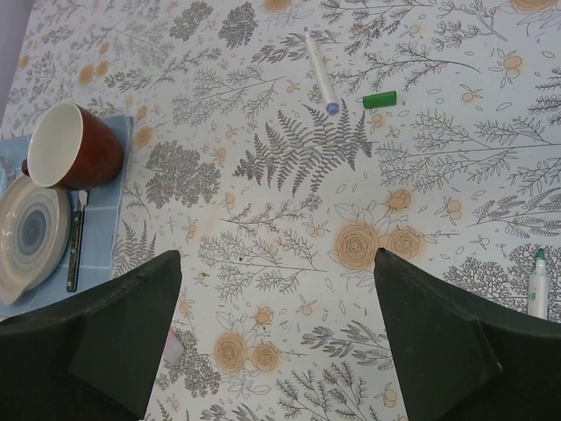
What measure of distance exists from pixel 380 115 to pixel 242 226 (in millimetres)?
182

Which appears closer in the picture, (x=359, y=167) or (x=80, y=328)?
(x=80, y=328)

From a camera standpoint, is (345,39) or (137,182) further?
(137,182)

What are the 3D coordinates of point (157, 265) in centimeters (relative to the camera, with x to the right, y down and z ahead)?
(-4.4, 1.8, 12.3)

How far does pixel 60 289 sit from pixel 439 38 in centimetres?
56.6

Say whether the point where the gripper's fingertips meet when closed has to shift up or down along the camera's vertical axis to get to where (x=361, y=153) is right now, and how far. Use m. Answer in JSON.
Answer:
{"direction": "up", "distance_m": 0.078}

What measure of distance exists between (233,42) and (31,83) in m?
0.466

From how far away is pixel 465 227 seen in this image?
11.06 inches

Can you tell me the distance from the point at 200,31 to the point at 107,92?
7.28 inches

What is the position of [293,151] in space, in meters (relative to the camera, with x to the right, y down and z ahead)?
(0.013, -0.067, 0.366)

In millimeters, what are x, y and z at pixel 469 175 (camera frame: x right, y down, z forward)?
(158, -32, 286)

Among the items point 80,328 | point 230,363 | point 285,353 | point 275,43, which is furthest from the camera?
point 275,43

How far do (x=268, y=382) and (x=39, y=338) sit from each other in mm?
305

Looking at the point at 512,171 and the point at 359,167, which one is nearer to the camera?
the point at 512,171

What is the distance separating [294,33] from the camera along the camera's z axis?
0.392m

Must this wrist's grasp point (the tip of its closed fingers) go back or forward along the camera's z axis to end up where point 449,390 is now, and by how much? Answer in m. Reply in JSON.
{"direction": "back", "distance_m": 0.066}

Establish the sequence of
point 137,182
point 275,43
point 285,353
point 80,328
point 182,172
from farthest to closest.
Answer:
point 137,182
point 182,172
point 275,43
point 285,353
point 80,328

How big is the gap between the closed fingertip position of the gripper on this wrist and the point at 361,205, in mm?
192

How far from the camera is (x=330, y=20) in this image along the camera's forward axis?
14.75 inches

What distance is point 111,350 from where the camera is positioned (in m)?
0.089

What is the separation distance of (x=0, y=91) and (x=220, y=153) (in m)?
0.599

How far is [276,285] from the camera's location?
1.137ft

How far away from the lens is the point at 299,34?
1.278 ft

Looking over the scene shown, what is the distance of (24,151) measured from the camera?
602 millimetres

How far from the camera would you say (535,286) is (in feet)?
0.810

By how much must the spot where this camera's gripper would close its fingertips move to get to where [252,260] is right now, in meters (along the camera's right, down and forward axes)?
(-0.028, 0.029, 0.215)

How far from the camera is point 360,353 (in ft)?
0.983
